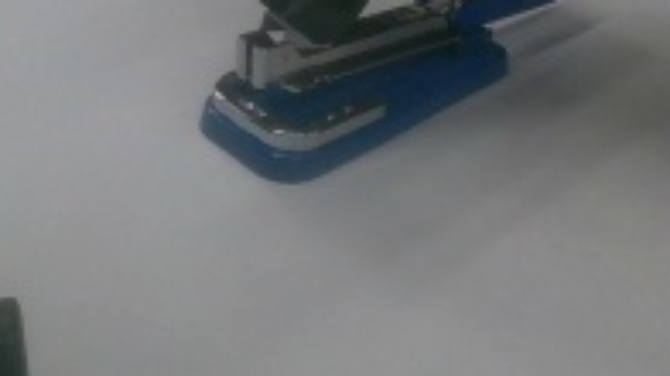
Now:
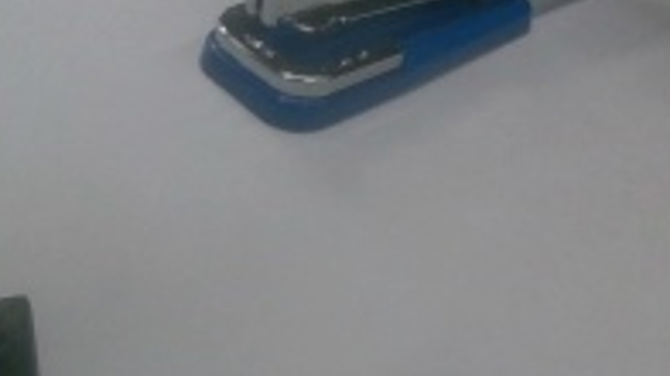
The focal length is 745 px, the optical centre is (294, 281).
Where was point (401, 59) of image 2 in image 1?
[384, 110]
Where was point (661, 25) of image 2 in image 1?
[634, 62]
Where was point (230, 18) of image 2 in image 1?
[225, 85]
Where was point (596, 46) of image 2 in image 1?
[571, 85]
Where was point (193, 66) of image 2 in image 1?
[193, 130]
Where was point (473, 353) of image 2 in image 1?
[460, 374]
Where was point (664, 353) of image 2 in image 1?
[643, 364]
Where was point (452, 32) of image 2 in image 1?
[432, 82]
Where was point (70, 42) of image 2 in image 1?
[81, 115]
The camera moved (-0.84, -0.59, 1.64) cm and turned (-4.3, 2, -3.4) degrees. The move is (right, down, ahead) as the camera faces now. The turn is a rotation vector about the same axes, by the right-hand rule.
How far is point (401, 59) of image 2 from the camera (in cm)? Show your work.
Same point in image 1: (384, 110)
Lens distortion: small
Corrected for the turn = (384, 110) rotated by (4.3, -2, 3.4) degrees = (371, 56)
Parallax in x = 371 - 401 = -30 px
Pixels from centre = 371 - 294 = 77 px
Depth = (focal length * move right - pixels from centre * move ahead) / parallax = (745 * (-0.84) - 77 * 1.64) / (-30) = (-625.8 - 126.28) / (-30) = -752.08 / (-30) = 25.1 cm
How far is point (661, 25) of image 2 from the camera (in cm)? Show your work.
Same point in image 1: (634, 62)
Lens distortion: small
Corrected for the turn = (634, 62) rotated by (4.3, -2, 3.4) degrees = (625, 24)
Parallax in x = 625 - 661 = -36 px
Pixels from centre = 625 - 294 = 331 px
Depth = (focal length * move right - pixels from centre * move ahead) / parallax = (745 * (-0.84) - 331 * 1.64) / (-36) = (-625.8 - 542.84) / (-36) = -1168.64 / (-36) = 32.5 cm
